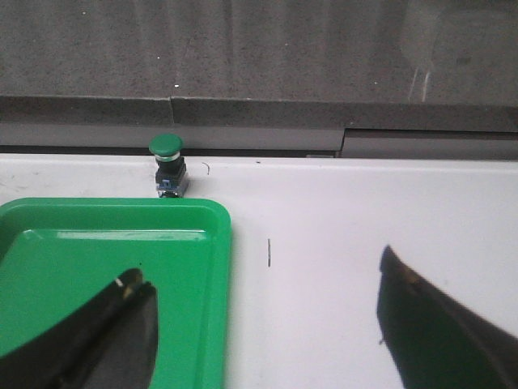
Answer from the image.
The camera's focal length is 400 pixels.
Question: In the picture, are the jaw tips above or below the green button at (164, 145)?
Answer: The jaw tips appear below the green button at (164, 145) in the picture.

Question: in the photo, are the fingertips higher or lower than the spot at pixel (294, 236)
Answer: In the photo, the fingertips appear lower than the spot at pixel (294, 236).

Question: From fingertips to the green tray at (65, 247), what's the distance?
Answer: 0.387 m from the fingertips.

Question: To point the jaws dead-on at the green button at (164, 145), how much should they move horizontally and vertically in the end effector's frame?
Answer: Go 0.111 m to the left and 0.047 m down.

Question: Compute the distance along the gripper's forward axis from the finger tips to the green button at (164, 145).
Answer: About 0.346 m along the axis.

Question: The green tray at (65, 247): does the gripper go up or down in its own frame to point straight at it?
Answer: In the gripper's frame, the vertical direction toward the green tray at (65, 247) is down.

